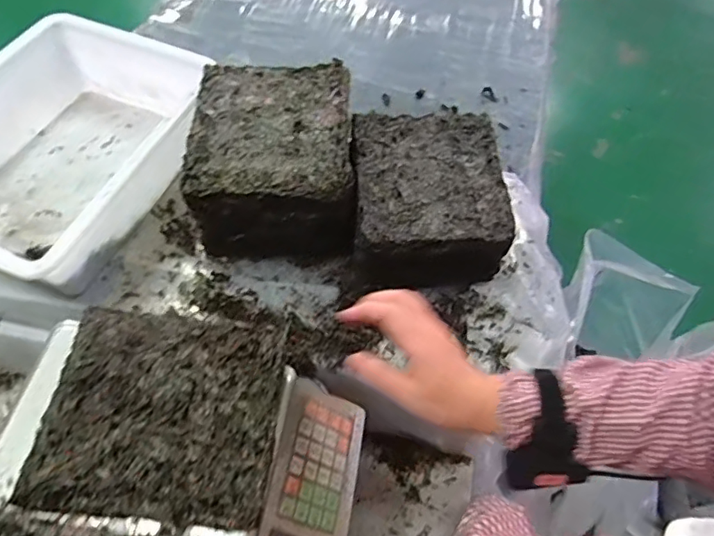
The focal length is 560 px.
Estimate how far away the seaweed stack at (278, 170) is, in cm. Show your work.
Endpoints: (266, 66), (266, 257)
True span ≈ 23.5 cm
Apparent span = 257 − 66 = 191 px
Depth = focal length × true span ÷ apparent span = 560 × 23.5 ÷ 191 = 68.9 cm
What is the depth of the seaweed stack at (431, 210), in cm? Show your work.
Endpoints: (431, 114), (431, 286)
True span ≈ 21.5 cm
Apparent span = 286 − 114 = 172 px
Depth = focal length × true span ÷ apparent span = 560 × 21.5 ÷ 172 = 70.0 cm
